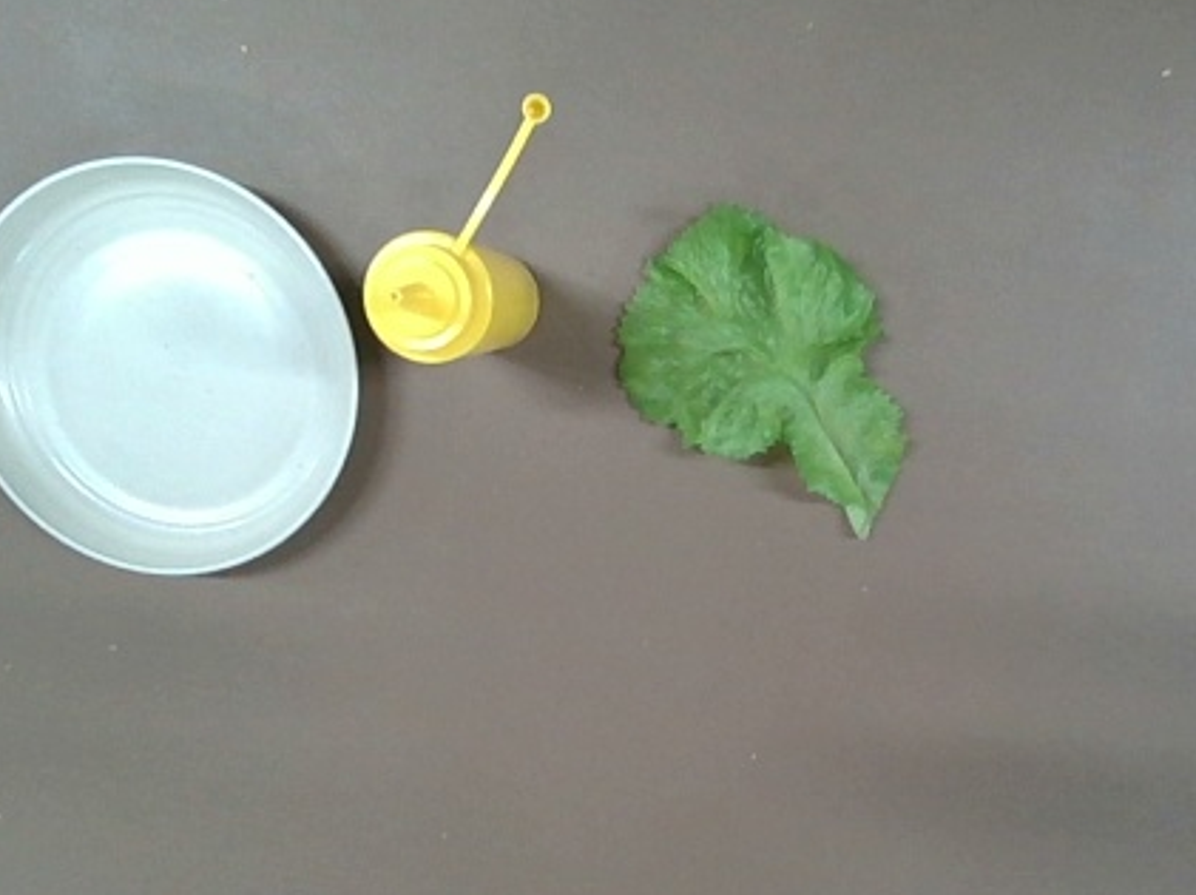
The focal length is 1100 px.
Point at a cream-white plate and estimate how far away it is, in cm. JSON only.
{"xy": [151, 365], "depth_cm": 54.2}
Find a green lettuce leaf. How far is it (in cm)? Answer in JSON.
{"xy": [759, 365], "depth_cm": 52.3}
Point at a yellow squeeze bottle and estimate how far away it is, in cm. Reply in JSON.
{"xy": [450, 299], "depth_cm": 38.8}
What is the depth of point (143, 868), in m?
0.606
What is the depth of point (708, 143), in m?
0.519
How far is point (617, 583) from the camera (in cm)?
56.4
